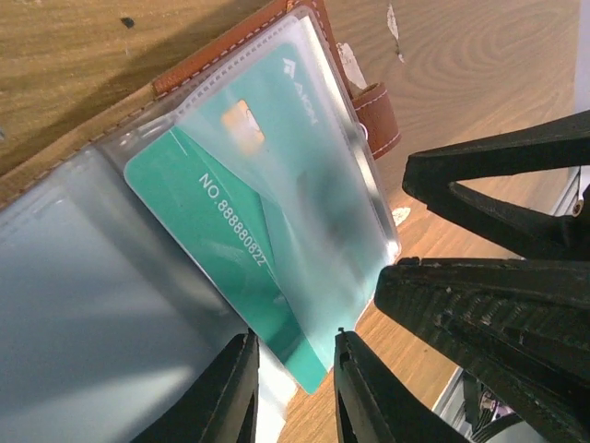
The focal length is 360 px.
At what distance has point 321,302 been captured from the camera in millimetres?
110

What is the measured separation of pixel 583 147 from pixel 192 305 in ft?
0.356

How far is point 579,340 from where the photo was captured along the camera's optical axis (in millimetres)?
65

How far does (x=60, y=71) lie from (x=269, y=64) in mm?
43

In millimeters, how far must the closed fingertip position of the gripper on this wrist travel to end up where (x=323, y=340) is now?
20

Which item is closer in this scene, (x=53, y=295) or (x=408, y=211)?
(x=53, y=295)

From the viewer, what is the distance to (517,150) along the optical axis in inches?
3.95

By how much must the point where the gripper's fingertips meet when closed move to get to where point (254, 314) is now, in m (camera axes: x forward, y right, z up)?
(-0.003, -0.011, 0.012)

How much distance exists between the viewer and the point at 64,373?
70 mm

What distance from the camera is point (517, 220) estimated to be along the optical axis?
0.394 feet

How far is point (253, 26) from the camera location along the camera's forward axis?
8.5 cm

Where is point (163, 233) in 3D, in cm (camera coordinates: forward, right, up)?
(7.7, -2.8, -0.2)

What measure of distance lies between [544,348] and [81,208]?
4.27 inches

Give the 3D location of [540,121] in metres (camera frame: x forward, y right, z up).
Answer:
(0.324, 0.224, 0.094)

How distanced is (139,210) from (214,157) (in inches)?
0.75

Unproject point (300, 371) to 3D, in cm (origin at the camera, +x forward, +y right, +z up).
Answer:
(10.8, 0.2, -4.4)

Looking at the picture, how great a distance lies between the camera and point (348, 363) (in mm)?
83

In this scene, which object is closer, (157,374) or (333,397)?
(157,374)

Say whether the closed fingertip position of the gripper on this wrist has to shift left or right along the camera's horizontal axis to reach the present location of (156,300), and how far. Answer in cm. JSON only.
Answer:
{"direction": "left", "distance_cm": 3.1}

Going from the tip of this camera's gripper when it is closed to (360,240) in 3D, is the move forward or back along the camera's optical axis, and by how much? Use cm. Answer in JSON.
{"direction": "forward", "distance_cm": 2.6}

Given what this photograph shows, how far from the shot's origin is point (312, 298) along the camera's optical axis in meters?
0.107

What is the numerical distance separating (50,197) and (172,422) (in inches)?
1.69

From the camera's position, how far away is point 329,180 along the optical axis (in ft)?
0.347

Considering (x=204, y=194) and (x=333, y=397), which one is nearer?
(x=204, y=194)

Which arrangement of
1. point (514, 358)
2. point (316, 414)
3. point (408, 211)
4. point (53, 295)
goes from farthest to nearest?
point (408, 211)
point (316, 414)
point (514, 358)
point (53, 295)

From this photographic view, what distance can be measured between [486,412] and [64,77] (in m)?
0.331

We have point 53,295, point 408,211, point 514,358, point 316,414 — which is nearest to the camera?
point 53,295
